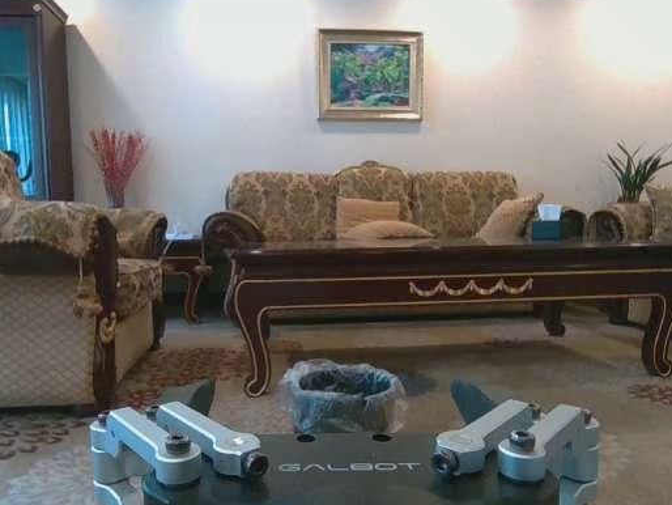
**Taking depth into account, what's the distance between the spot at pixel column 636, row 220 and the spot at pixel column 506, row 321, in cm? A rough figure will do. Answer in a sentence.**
Taking depth into account, the spot at pixel column 636, row 220 and the spot at pixel column 506, row 321 are 87 cm apart.

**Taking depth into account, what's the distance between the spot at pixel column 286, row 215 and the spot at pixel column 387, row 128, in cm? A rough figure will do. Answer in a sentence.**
Taking depth into account, the spot at pixel column 286, row 215 and the spot at pixel column 387, row 128 are 107 cm apart.

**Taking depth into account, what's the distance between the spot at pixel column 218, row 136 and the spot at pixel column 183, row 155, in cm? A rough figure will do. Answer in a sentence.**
Taking depth into account, the spot at pixel column 218, row 136 and the spot at pixel column 183, row 155 are 29 cm apart.

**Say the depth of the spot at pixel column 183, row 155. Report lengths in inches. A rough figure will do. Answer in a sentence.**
The depth of the spot at pixel column 183, row 155 is 147 in.

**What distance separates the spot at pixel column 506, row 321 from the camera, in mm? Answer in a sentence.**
Seen from the camera, the spot at pixel column 506, row 321 lies at a depth of 3103 mm.

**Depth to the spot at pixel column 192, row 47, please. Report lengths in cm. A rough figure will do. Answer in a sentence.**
The spot at pixel column 192, row 47 is at a depth of 373 cm.

